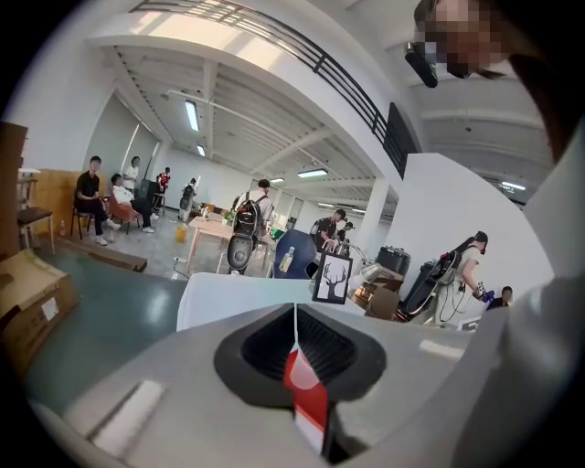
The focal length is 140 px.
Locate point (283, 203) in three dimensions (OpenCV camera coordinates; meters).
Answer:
(-0.349, -1.098, 4.658)

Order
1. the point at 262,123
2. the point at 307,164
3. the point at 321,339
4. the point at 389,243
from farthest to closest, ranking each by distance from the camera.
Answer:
the point at 307,164
the point at 389,243
the point at 262,123
the point at 321,339

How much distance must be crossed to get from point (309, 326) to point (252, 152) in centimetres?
454.5

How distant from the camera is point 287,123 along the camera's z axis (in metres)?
2.087

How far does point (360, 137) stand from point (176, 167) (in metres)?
5.156

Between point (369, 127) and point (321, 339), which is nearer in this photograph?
point (321, 339)

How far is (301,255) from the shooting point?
1321mm

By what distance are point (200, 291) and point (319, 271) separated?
40.2 centimetres

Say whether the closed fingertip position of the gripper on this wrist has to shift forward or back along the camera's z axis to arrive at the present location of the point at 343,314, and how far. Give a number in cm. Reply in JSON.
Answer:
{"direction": "back", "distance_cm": 2.7}

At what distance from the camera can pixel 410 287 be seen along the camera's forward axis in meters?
2.171

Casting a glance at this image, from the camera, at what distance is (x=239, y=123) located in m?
2.346

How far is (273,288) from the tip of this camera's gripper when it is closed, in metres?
0.420

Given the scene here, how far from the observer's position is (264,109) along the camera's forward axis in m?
1.806

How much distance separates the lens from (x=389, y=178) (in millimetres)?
2319

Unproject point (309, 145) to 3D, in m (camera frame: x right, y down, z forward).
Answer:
(0.327, -1.899, 2.614)

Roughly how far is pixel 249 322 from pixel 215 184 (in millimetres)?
5033

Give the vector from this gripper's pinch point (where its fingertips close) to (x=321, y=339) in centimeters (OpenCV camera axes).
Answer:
(0.9, 1.2, -3.6)

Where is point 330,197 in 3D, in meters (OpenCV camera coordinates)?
(1.281, -1.316, 4.670)

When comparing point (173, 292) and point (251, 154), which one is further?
point (251, 154)

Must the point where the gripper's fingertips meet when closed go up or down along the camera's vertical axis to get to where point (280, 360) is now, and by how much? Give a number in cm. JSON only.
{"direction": "down", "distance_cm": 3.6}

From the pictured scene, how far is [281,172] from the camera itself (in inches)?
169.53

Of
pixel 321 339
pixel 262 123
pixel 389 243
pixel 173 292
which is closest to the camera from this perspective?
pixel 321 339

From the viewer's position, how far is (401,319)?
1695 mm

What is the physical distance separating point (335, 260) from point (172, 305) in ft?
4.250

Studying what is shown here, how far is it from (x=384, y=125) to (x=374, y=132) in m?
0.600

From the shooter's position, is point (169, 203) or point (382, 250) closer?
point (382, 250)

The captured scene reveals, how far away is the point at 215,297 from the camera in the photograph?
0.328m
